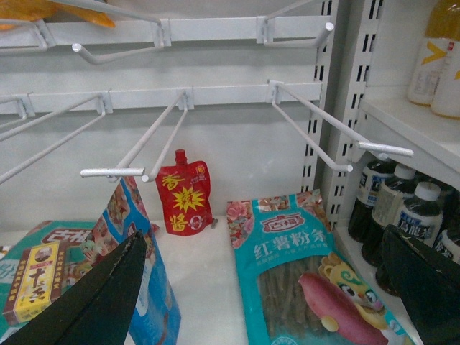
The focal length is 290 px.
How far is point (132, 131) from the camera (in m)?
0.51
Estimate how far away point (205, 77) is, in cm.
46.7
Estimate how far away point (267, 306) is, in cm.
40.2
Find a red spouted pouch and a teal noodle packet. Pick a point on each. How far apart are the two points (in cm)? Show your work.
Red spouted pouch: at (182, 183), depth ≈ 52.4 cm
Teal noodle packet: at (305, 297), depth ≈ 39.0 cm
Gap across the image ≈ 24.4 cm
Depth gap = 52.4 - 39.0 = 13.4 cm
Distance = sqrt(gap across the image^2 + depth gap^2) = sqrt(24.4^2 + 13.4^2) = 27.8 cm
